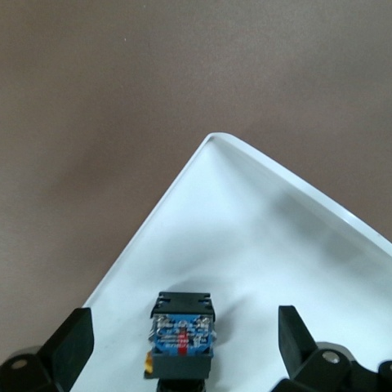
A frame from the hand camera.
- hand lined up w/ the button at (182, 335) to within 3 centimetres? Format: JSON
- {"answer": true}
